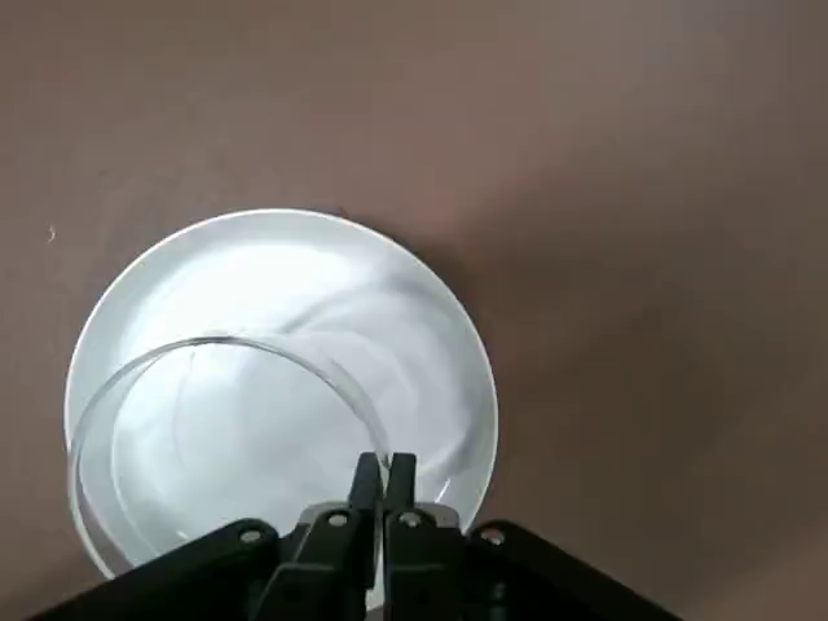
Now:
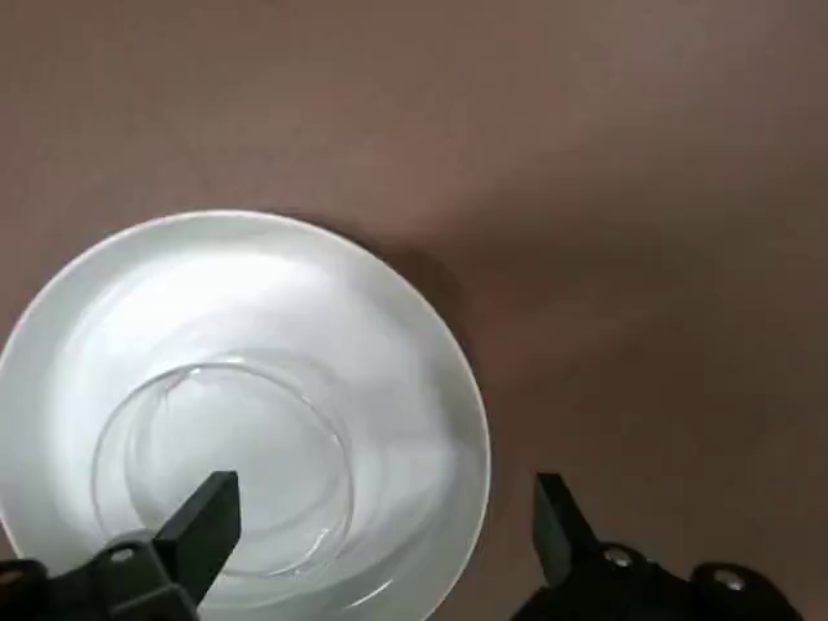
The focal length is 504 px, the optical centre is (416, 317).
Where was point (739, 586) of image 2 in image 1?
on the gripper
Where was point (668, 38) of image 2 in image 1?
[599, 43]
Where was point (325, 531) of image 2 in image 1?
hidden
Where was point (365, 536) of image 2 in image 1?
hidden
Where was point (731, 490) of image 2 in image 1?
[698, 409]
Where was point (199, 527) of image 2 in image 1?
on the gripper
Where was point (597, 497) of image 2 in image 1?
[587, 427]
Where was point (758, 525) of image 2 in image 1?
[724, 436]
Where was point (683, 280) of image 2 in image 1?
[636, 236]
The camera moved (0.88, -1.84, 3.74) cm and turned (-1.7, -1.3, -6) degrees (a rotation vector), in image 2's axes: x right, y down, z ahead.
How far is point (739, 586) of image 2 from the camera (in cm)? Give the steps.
In image 1: it moves with the camera, so can't triangulate
Estimated depth ≈ 8.6 cm
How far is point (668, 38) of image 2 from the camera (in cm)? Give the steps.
In image 1: (599, 43)
Lens distortion: small
Corrected for the turn = (599, 43) rotated by (1.7, 1.3, 6) degrees = (644, 43)
Shift in x = 644 − 668 = -24 px
Pixels from centre = 644 − 416 = 228 px
Depth = (focal length × move right − pixels from centre × move ahead) / shift = (504 × 0.88 − 228 × 3.74) / (-24) = (443.52 − 852.72) / (-24) = -409.2 / (-24) = 17.1 cm
